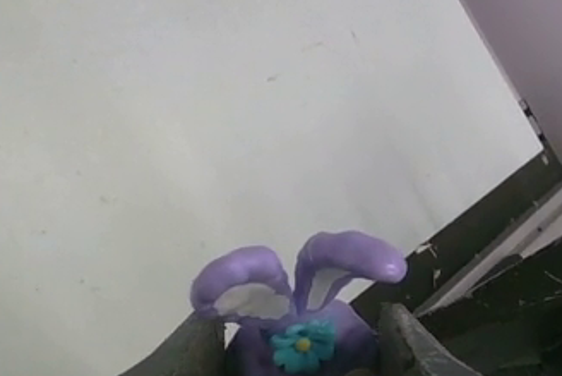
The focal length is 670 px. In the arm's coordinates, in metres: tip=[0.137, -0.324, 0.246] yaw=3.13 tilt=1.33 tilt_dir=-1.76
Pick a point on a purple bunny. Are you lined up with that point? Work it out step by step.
Purple bunny: pixel (300, 352)
Where the gripper would land if lowered vertically: (300, 321)
Gap right in the picture: about -0.007 m
Gap up in the picture: about -0.010 m
Picture right, in the arm's axes = (cos(yaw), sin(yaw)) = (cos(3.13), sin(3.13)) = (-1.000, 0.012)
Picture up, in the arm's axes = (-sin(yaw), cos(yaw)) = (-0.012, -1.000)
Move = gap right * picture right + gap up * picture up = -0.007 * (-1.000, 0.012) + (-0.010) * (-0.012, -1.000) = (0.007, 0.010) m
New position = tip + move = (0.137, -0.324) + (0.007, 0.010) = (0.144, -0.314) m
Length of the move = sqrt(0.007^2 + 0.010^2) = 0.012 m
Lined up (within 0.02 m)? 0.012 < 0.02, so yes
